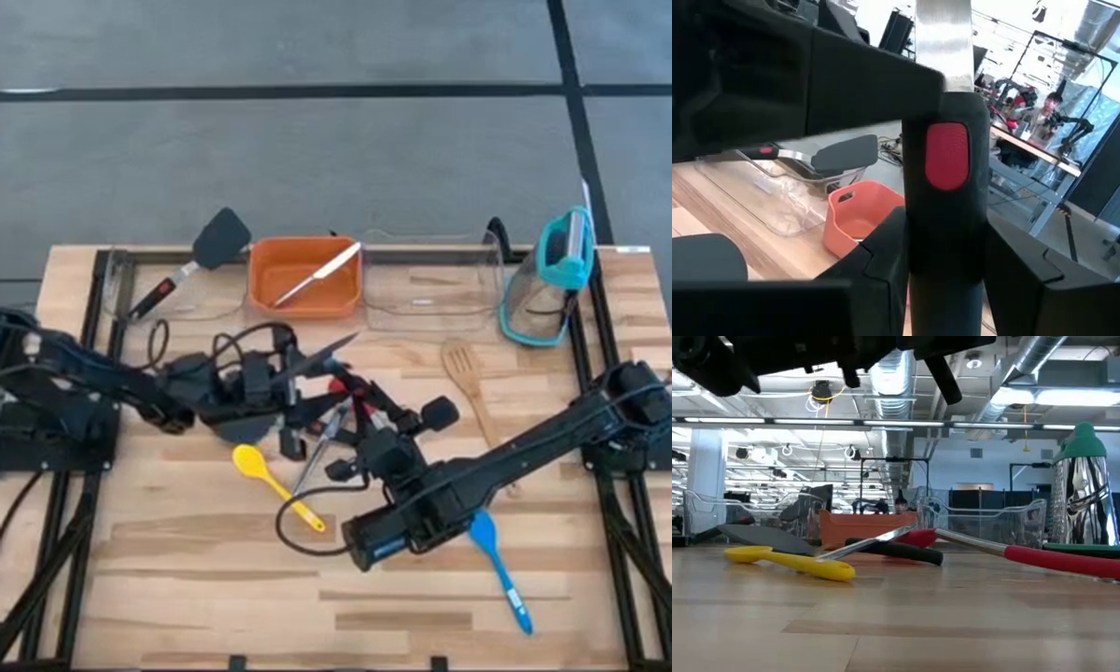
**Question:** Estimate the distance from the camera to the spot at pixel (1104, 59).
**Answer:** 3031 mm.

**Question:** Quick one: depth of the orange bin at (859, 219)?
**Answer:** 552 mm.

**Question:** Is the spot at pixel (945, 96) or the spot at pixel (683, 174) the nearer one?
**Answer:** The spot at pixel (945, 96).

**Question:** is the spot at pixel (949, 307) more distant from the lens than the spot at pixel (893, 181)
Write 1 for yes and 0 for no.
**Answer:** 0

